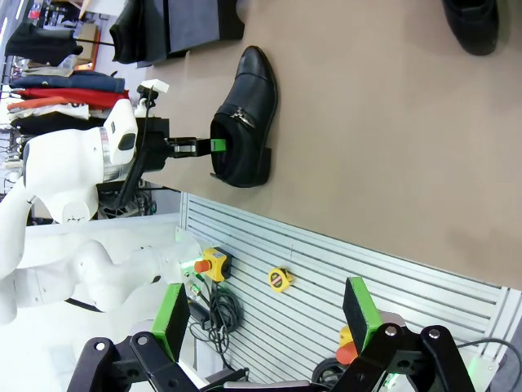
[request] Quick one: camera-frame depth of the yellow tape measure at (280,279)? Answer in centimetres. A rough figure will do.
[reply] About 72 cm.
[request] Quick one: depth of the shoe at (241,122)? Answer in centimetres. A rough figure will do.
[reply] About 49 cm.
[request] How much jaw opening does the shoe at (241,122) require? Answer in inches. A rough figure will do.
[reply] About 4 in.
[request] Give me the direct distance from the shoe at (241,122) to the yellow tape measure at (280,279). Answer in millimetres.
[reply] About 405 mm.
